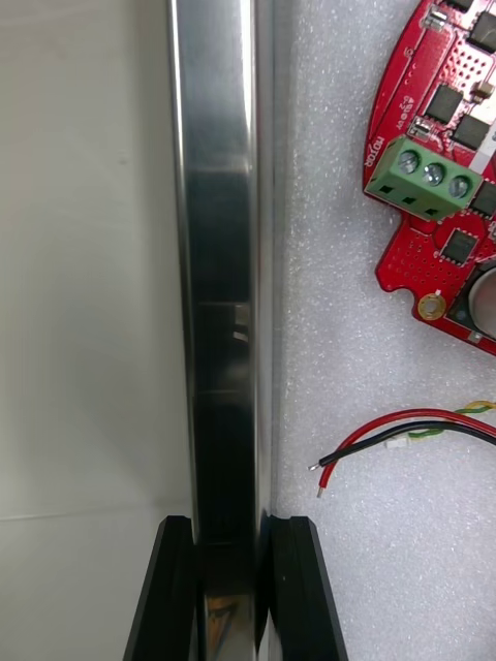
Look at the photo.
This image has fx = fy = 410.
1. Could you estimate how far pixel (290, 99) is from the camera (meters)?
0.084 m
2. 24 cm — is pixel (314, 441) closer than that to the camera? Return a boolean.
true
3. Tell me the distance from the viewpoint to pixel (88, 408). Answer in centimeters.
10.2 cm
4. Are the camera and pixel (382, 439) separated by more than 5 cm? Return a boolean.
true
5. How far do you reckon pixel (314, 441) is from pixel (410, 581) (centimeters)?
5.9 cm
